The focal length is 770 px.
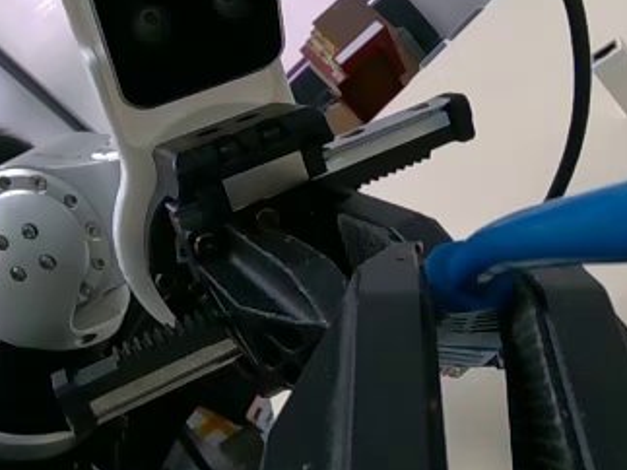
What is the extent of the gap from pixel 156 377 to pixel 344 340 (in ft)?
0.448

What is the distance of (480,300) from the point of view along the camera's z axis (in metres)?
0.082

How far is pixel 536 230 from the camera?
63 mm

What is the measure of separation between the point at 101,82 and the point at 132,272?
5.1 centimetres

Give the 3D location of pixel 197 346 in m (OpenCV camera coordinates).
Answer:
(-0.029, 0.028, 0.197)

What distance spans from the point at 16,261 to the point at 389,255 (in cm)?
19.5

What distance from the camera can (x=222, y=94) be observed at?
0.177 m

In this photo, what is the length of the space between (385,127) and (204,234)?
6.1cm

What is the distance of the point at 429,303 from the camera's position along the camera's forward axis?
7.8 cm

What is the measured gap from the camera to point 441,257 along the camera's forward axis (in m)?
0.084

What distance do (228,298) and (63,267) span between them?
12.0 cm

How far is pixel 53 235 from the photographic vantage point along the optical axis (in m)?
0.251

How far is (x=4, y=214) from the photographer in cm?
24.9

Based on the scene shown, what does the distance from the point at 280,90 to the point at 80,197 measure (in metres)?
0.095

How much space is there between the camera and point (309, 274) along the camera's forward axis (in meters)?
0.134

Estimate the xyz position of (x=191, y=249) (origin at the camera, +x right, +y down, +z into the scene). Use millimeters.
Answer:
(-26, 3, 166)

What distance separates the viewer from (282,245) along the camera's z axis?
14.9 centimetres

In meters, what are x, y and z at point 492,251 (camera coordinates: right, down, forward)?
(0.017, 0.002, 0.071)
